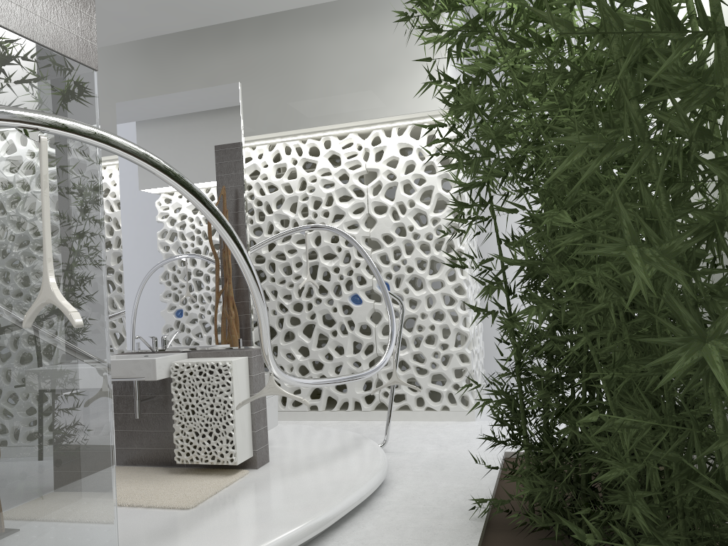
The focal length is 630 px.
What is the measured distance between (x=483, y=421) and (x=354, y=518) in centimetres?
282

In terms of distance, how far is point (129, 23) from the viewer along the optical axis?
5873 millimetres

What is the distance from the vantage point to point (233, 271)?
4724mm

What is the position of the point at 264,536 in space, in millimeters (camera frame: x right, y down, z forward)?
(-509, 1351, 3233)

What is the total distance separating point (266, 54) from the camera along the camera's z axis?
6702 millimetres

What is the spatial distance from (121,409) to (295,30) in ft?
13.6

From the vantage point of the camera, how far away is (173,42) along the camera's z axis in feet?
23.1

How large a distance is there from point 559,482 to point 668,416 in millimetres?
1811

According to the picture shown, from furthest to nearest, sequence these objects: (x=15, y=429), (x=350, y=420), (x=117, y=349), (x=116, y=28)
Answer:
1. (x=117, y=349)
2. (x=350, y=420)
3. (x=116, y=28)
4. (x=15, y=429)

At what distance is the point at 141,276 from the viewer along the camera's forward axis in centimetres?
495

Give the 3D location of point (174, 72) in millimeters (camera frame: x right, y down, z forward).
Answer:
(-2111, -2238, 7024)

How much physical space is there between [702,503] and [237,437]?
330 cm

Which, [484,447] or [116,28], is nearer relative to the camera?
[484,447]

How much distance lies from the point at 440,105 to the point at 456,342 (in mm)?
2894

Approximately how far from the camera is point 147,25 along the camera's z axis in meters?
5.95

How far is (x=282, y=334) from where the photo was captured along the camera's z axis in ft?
23.2

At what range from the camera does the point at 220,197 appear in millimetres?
4766

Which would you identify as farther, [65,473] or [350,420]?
[350,420]

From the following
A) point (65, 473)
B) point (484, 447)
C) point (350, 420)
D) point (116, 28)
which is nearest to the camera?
point (65, 473)

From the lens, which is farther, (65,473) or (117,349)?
(117,349)

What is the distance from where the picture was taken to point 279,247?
7.06m

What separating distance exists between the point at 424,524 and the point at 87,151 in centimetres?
273

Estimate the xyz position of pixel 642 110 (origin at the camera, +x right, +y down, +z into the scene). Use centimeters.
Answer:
(63, -37, 142)
